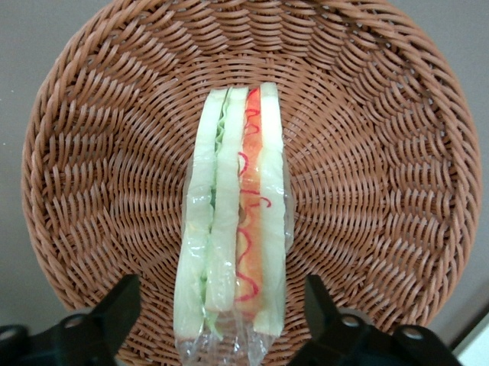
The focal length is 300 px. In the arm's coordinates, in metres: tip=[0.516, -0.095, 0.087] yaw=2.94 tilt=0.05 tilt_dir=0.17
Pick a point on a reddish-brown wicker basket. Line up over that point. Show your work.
Reddish-brown wicker basket: pixel (382, 152)
Where the gripper would land: (224, 281)
Offset right in the image ≈ 0.111 m
Offset up in the image ≈ 0.065 m
Image right, in the arm's axes = (cos(yaw), sin(yaw)) = (cos(2.94), sin(2.94)) = (-0.980, 0.200)
Image up, in the arm's axes = (-sin(yaw), cos(yaw)) = (-0.200, -0.980)
Move = offset right × image right + offset up × image up = 0.111 × (-0.980, 0.200) + 0.065 × (-0.200, -0.980) = (-0.122, -0.042) m
New position = tip + move = (0.516, -0.095) + (-0.122, -0.042) = (0.394, -0.137) m
Length of the move = √((-0.122)² + (-0.042)²) = 0.129 m
Lined up before the move (within 0.02 m)? 0.129 ≥ 0.02, so no
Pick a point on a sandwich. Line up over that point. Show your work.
Sandwich: pixel (233, 220)
Where the gripper would land: (224, 281)
Offset right in the image ≈ 0.006 m
Offset up in the image ≈ 0.039 m
Image right, in the arm's axes = (cos(yaw), sin(yaw)) = (cos(2.94), sin(2.94)) = (-0.980, 0.200)
Image up, in the arm's axes = (-sin(yaw), cos(yaw)) = (-0.200, -0.980)
Move = offset right × image right + offset up × image up = 0.006 × (-0.980, 0.200) + 0.039 × (-0.200, -0.980) = (-0.014, -0.037) m
New position = tip + move = (0.516, -0.095) + (-0.014, -0.037) = (0.502, -0.132) m
Length of the move = √((-0.014)² + (-0.037)²) = 0.040 m
Lined up before the move (within 0.02 m)? 0.040 ≥ 0.02, so no
